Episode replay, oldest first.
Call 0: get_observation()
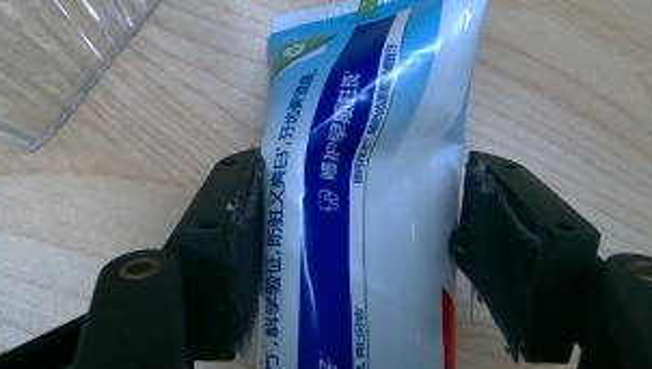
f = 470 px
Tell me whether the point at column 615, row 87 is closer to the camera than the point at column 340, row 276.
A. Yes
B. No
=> B.
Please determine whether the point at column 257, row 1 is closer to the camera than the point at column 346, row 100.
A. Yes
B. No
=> B.
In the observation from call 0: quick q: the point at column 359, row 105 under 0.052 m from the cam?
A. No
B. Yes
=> A.
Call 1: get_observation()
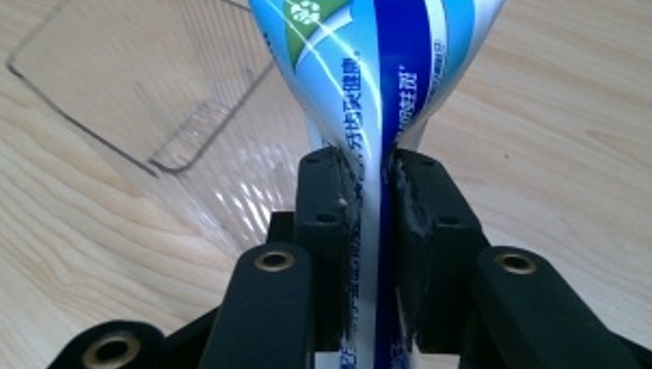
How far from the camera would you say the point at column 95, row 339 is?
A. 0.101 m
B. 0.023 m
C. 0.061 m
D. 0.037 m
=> C.
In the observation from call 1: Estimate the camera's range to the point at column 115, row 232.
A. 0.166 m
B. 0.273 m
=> B.
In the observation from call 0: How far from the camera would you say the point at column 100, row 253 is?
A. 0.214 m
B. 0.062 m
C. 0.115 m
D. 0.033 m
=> C.
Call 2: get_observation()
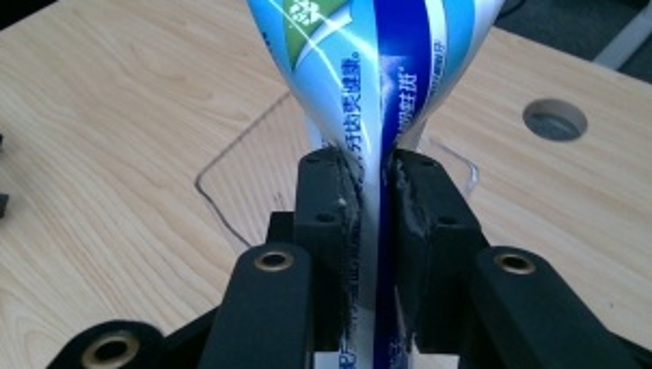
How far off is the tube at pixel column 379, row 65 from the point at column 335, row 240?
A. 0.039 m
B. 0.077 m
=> A.
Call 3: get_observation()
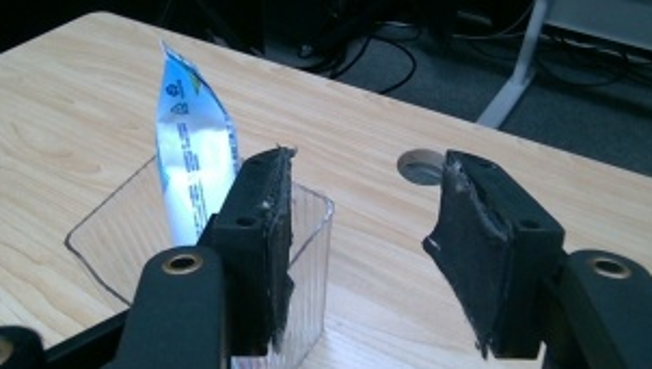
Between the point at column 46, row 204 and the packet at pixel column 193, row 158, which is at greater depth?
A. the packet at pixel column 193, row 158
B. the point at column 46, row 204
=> B.
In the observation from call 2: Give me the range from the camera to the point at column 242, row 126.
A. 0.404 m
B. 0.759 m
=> A.
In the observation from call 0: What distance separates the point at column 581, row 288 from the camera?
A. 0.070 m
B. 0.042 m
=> A.
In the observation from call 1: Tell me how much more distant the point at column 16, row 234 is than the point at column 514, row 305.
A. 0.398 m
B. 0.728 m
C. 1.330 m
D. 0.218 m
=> D.
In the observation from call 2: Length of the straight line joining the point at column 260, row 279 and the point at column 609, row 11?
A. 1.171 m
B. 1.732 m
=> B.
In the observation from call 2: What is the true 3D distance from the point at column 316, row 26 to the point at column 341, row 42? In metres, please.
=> 0.006 m.
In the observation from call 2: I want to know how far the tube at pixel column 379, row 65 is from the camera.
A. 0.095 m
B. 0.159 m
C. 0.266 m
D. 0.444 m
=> A.
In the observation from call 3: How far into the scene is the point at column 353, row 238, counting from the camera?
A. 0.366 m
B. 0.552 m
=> A.
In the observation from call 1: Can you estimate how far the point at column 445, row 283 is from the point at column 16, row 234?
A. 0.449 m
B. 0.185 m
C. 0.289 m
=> C.
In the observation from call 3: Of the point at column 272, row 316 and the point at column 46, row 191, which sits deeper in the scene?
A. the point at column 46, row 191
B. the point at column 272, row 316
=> A.
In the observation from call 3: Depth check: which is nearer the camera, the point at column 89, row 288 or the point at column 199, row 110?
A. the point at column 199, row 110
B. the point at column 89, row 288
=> A.
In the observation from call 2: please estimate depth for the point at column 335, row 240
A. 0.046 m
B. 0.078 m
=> B.
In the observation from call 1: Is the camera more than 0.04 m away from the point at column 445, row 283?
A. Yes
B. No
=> A.
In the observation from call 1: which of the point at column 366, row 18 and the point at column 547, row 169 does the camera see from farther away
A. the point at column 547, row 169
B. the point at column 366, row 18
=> A.
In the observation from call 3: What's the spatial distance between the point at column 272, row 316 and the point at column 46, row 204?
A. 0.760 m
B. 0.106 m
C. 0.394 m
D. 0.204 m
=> C.
